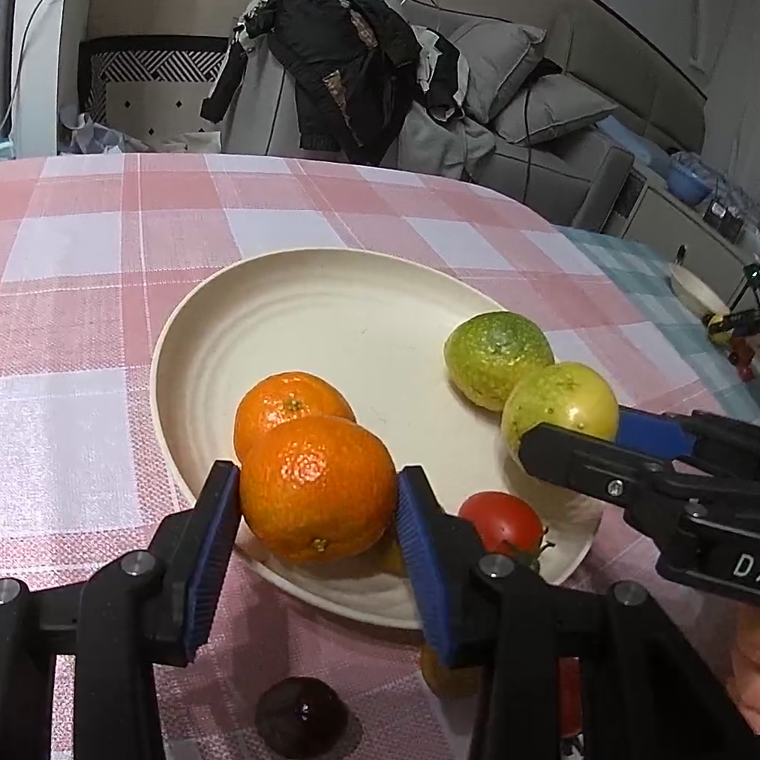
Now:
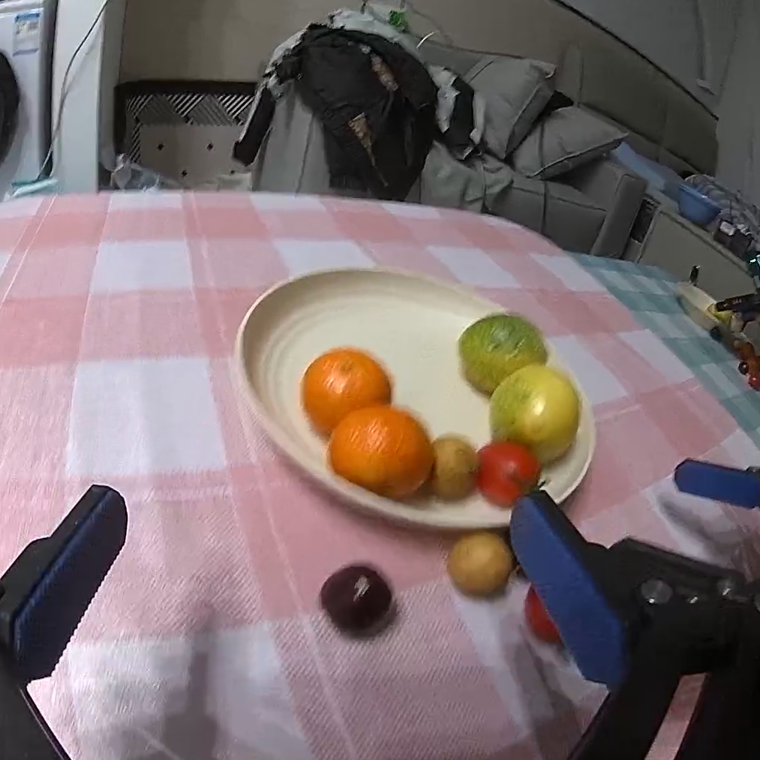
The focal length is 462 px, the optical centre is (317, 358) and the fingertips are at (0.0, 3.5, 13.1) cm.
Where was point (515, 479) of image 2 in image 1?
[510, 546]
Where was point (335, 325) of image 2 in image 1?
[290, 322]
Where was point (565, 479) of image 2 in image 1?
[568, 554]
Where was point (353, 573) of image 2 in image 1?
[297, 691]
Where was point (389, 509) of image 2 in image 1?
[344, 611]
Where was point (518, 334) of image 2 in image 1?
[522, 336]
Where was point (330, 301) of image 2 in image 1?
[285, 292]
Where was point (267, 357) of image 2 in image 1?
[198, 371]
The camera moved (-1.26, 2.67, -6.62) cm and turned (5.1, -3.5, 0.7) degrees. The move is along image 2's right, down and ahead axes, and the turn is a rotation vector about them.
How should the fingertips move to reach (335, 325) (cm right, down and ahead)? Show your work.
Same point in image 1: (290, 322)
Lens distortion: small
Without the rotation = (290, 322) rotated by (-5.1, 3.5, -0.7) degrees = (318, 363)
Shift in y = 363 - 325 = 38 px
Pixels from centre = 363 - 358 = 5 px
Depth = (focal length * move down - pixels from centre * move ahead) / shift = (462 * 2.67 - 5 * (-6.62)) / 38 = (1233.54 - (-33.1)) / 38 = 1266.64 / 38 = 33.3 cm
Right of the camera = (x - centre x) * depth / focal length = (335 - 317) * 33.3 / 462 = 1.3 cm
Down from the camera = (y - centre y) * depth / focal length = (325 - 358) * 33.3 / 462 = -2.4 cm
Offset = (right, down, depth) - fingertips = (1.3, -2.4, 33.3) - (0.0, 3.5, 13.1) = (1.3, -5.9, 20.2) cm
Between the fingers? no
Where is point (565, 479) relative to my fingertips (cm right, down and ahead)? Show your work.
Same point in image 1: (568, 554)
Lens distortion: too large to triangulate
Depth by eye: about 22.6 cm
Right of the camera: about 13.9 cm
Down from the camera: about 6.8 cm
Offset = (right, down, depth) - fingertips = (13.9, 6.8, 22.6) - (0.0, 3.5, 13.1) = (13.9, 3.3, 9.5) cm
Between the fingers? no
